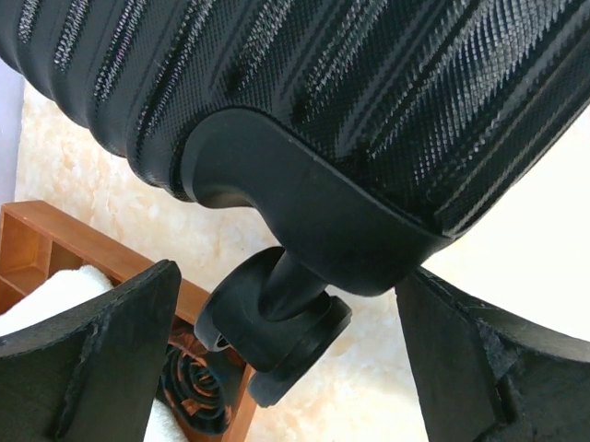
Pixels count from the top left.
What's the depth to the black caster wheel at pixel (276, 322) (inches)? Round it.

6 inches

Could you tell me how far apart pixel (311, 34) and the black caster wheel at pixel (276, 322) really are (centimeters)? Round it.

10 centimeters

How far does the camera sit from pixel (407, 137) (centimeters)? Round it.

8 centimeters

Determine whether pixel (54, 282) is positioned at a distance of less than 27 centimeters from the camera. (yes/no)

no

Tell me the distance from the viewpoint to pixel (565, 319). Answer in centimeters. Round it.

28 centimeters

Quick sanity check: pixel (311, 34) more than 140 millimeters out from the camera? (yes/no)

no

